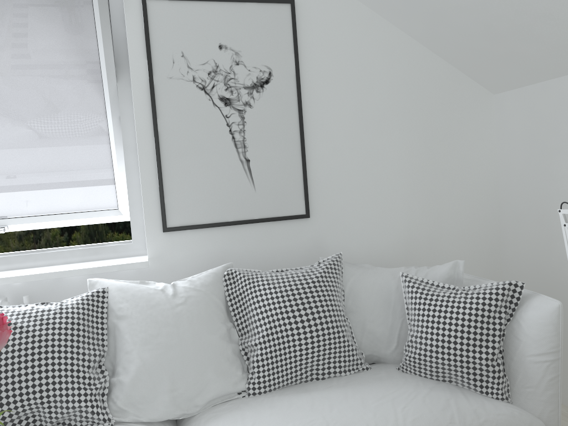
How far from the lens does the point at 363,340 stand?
2028 mm

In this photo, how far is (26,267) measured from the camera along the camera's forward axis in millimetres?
2255

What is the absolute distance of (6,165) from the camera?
2.42 meters

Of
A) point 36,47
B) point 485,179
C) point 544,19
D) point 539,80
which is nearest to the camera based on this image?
point 544,19

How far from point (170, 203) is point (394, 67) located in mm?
1353

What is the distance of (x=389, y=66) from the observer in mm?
2572

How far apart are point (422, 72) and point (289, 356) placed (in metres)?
1.68

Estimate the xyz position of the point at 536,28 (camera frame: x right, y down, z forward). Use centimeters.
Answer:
(107, -78, 208)

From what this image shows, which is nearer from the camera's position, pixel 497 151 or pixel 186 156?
pixel 186 156

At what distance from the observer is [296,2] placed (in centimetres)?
241

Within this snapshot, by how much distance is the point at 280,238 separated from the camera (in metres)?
2.45

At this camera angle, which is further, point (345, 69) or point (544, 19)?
point (345, 69)

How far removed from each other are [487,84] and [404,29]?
569 mm

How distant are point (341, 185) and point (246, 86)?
2.26 ft

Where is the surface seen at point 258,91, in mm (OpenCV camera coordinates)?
(-122, -587, 2372)

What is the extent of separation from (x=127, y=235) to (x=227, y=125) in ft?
14.8

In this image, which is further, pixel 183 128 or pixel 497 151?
pixel 497 151

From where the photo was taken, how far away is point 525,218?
2621 millimetres

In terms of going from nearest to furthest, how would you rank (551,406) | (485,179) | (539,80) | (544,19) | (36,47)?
(551,406)
(544,19)
(36,47)
(539,80)
(485,179)

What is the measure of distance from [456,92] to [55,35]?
2026 millimetres

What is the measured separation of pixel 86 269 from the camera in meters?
2.13

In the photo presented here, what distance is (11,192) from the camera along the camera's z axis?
250 centimetres

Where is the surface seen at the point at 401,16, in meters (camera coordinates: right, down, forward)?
(0.59, -0.98, 2.47)
